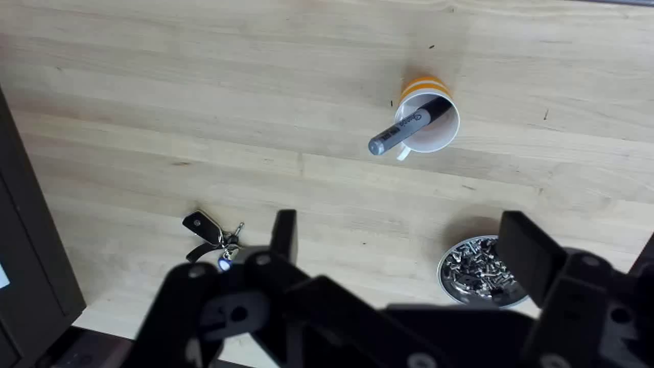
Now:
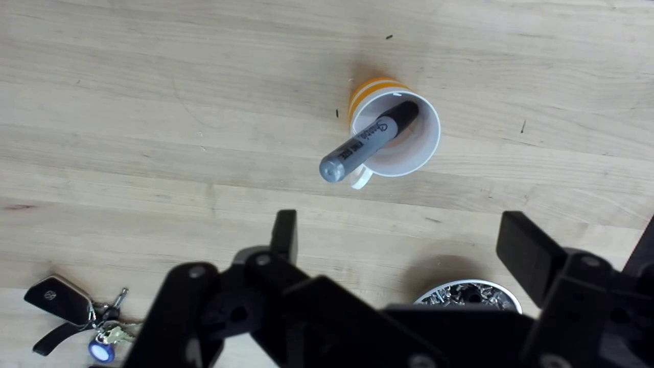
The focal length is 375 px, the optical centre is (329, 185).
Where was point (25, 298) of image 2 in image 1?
[183, 224]
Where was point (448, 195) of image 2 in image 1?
[481, 168]
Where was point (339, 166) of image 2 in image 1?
[380, 145]
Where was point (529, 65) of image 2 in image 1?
[550, 65]
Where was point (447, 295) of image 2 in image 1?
[478, 248]
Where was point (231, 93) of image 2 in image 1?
[316, 89]
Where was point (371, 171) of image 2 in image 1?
[409, 148]
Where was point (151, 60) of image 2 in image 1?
[264, 67]
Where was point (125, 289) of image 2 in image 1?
[242, 223]
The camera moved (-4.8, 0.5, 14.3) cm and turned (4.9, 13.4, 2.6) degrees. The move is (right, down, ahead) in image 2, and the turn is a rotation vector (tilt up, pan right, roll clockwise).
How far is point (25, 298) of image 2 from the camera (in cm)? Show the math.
Same point in image 1: (183, 224)
Lens distortion: small
With the camera's turn undone = (183, 224) rotated by (-4.9, -13.4, -2.6) degrees = (69, 274)
Parallax in x = 69 - 25 = 44 px
Pixels from centre = 69 - 329 = -260 px
Depth = (focal length · move right - pixels from centre · move ahead) / parallax = (375 · (-4.8) - (-260) · 14.3) / 44 = (-1800 - (-3718)) / 44 = 1918 / 44 = 43.6 cm
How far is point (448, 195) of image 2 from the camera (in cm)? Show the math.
Same point in image 1: (481, 168)
Lens distortion: small
With the camera's turn undone = (481, 168) rotated by (-4.9, -13.4, -2.6) degrees = (386, 196)
Parallax in x = 386 - 448 = -62 px
Pixels from centre = 386 - 329 = 57 px
Depth = (focal length · move right - pixels from centre · move ahead) / parallax = (375 · (-4.8) - 57 · 14.3) / (-62) = (-1800 - 815.1) / (-62) = -2615.1 / (-62) = 42.2 cm
